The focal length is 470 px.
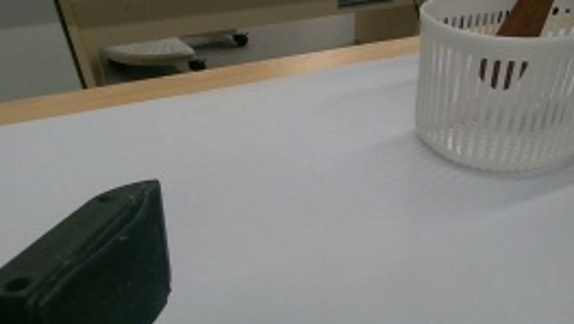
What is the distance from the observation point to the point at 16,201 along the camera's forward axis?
0.305m

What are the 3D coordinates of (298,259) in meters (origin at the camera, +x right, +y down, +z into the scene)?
(0.007, 0.051, 0.247)

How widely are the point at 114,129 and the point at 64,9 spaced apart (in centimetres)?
108.0

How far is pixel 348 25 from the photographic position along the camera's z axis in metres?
2.293

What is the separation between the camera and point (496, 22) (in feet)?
1.118

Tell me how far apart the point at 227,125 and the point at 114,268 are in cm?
30.6

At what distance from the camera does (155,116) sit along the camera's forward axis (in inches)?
15.38

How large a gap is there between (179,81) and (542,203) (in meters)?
0.364

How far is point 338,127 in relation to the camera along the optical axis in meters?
0.361

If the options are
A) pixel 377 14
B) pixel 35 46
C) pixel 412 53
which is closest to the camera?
pixel 412 53

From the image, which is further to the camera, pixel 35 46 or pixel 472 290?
pixel 35 46

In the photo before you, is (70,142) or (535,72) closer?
(535,72)

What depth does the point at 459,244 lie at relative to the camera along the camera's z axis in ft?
0.812

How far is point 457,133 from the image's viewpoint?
29.6 centimetres

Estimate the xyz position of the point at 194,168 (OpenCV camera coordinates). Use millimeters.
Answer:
(-61, 4, 324)

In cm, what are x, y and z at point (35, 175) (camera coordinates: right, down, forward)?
(-16.4, 0.9, 32.8)

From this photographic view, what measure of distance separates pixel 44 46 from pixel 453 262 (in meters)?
1.322

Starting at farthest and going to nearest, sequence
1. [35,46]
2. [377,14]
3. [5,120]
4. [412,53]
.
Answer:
[377,14], [35,46], [412,53], [5,120]

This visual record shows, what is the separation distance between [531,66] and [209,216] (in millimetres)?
203

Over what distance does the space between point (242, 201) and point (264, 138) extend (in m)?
0.075

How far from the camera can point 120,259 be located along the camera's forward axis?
0.241 ft

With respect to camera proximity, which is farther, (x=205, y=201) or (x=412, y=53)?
(x=412, y=53)

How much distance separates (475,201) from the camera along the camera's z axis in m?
0.278
